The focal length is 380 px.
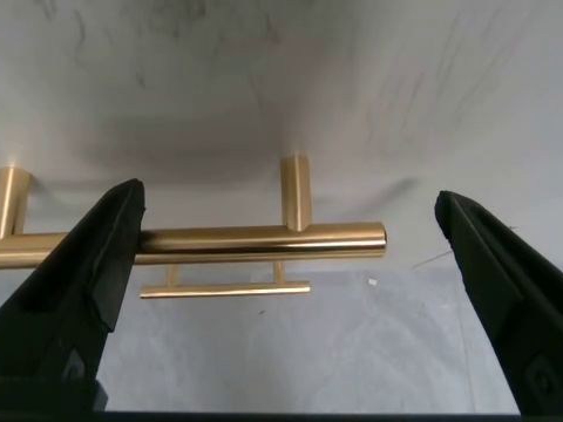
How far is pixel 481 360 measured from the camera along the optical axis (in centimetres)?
52.5

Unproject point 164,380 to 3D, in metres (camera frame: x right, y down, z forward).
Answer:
(-0.151, 0.220, 0.494)

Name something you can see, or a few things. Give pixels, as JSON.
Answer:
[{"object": "gold bar", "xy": [150, 246]}]

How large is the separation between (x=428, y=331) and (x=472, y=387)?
0.086m

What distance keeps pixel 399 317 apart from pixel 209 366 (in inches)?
10.42

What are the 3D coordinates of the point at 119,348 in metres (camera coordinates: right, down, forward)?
(-0.214, 0.182, 0.500)

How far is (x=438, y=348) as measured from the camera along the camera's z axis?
527mm

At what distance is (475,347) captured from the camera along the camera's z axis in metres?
0.530

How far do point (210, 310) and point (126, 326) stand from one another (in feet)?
0.372

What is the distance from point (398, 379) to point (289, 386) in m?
0.144

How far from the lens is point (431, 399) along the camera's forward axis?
50.8cm

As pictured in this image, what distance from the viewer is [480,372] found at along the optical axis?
521mm

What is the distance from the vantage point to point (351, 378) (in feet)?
1.671

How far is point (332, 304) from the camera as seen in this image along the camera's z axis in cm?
53.5

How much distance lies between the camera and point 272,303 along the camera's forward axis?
53.0 centimetres
